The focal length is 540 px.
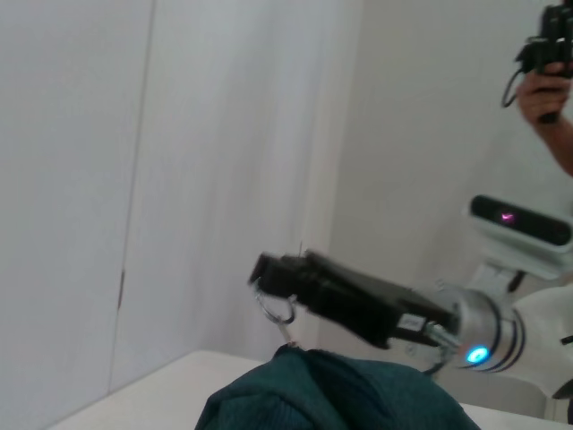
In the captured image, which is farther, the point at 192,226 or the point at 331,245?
the point at 331,245

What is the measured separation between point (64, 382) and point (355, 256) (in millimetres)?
1100

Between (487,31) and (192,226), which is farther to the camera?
(487,31)

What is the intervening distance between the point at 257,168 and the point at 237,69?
191 millimetres

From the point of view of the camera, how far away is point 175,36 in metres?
0.638

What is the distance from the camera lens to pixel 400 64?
152.4 cm

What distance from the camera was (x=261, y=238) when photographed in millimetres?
1013

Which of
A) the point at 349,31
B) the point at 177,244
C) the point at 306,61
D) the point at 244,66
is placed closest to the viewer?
the point at 177,244

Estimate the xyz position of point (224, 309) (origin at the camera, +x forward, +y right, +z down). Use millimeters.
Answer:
(890, -92, 150)

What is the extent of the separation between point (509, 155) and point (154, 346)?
1.147 m

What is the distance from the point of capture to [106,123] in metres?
0.542

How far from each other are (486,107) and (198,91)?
1022 mm

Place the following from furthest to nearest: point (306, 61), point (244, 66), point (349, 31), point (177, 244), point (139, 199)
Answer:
point (349, 31) > point (306, 61) > point (244, 66) > point (177, 244) > point (139, 199)

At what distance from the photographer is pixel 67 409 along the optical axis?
54.7cm

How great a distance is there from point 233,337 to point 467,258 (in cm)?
81.4

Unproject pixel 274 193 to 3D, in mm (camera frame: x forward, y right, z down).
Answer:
(1050, -12, -47)

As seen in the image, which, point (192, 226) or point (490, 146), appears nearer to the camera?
point (192, 226)

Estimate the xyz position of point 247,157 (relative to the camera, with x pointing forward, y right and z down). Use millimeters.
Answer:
(894, -54, -99)

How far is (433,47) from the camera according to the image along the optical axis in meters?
1.501

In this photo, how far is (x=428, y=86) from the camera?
1507 mm

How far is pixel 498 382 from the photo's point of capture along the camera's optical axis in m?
1.468

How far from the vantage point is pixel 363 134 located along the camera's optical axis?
154.9cm

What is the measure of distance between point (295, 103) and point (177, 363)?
0.575 meters
